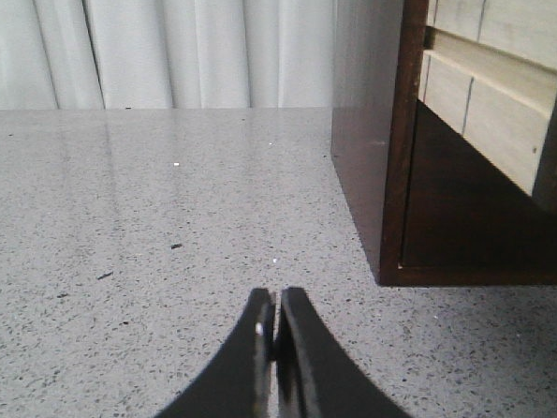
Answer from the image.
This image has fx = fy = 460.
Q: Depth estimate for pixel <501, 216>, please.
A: The depth is 264 millimeters.
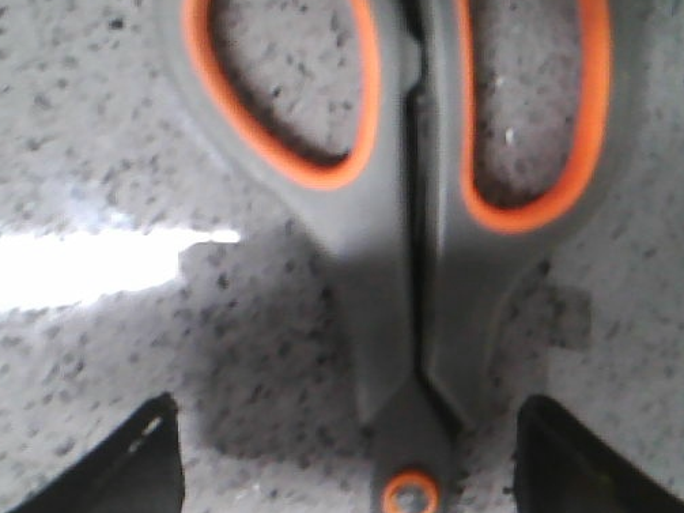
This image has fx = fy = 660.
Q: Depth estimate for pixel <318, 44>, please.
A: The depth is 122 millimeters.
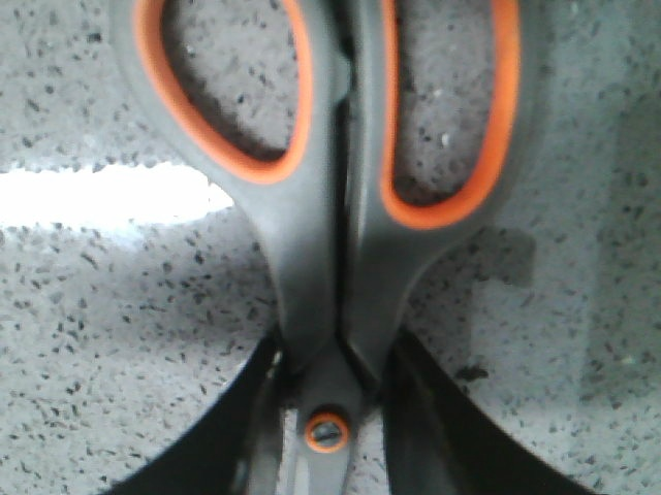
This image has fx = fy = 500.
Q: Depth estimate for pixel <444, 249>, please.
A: The depth is 106 millimeters.
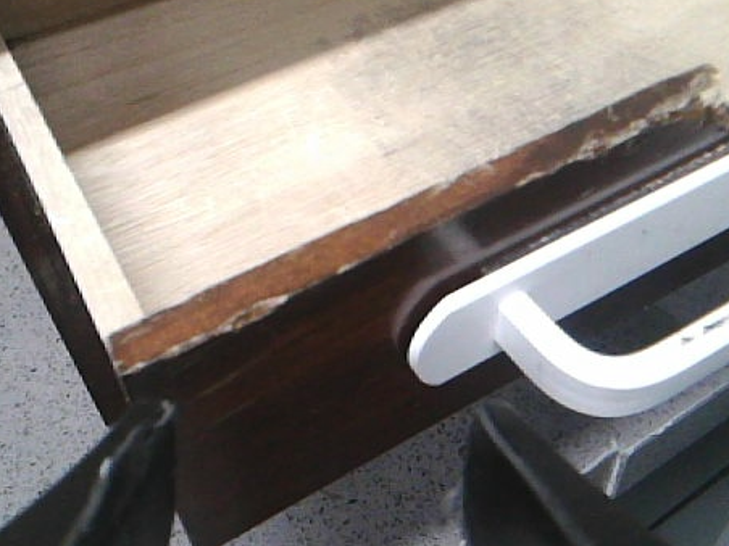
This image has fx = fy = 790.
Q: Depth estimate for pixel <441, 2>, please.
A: The depth is 325 millimeters.
